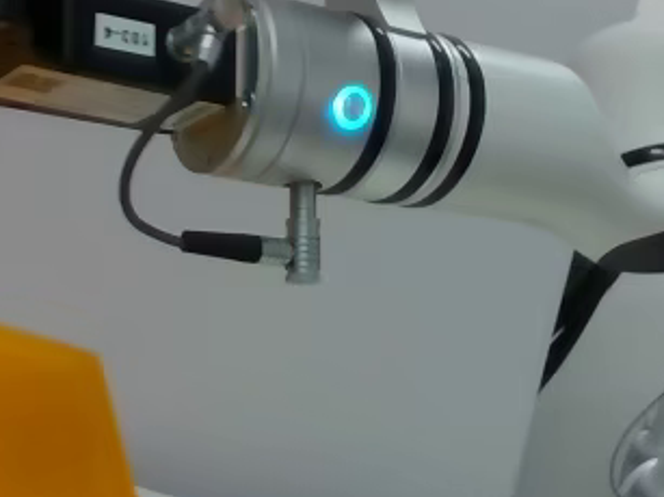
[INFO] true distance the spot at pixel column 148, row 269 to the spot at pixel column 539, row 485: 174.2 cm
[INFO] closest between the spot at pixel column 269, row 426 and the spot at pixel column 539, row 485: the spot at pixel column 269, row 426
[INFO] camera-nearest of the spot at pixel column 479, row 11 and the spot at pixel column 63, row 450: the spot at pixel column 63, row 450
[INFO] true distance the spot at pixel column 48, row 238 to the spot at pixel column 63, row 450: 35.9 cm
